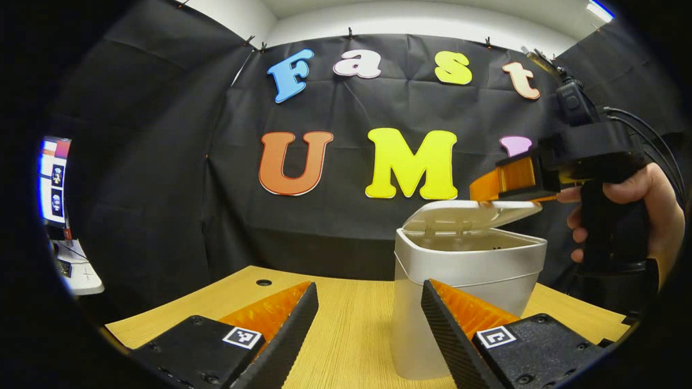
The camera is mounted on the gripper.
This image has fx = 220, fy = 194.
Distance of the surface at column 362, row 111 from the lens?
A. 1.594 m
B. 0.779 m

B

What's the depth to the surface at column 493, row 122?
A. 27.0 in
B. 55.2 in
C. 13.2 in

A

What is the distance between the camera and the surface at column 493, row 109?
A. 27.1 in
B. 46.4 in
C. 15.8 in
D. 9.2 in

A

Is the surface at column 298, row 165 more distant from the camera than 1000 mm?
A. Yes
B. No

B

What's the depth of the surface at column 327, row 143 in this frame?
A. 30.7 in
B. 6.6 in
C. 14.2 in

A

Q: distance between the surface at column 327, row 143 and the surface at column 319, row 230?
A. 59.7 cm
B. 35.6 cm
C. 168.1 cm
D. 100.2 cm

B

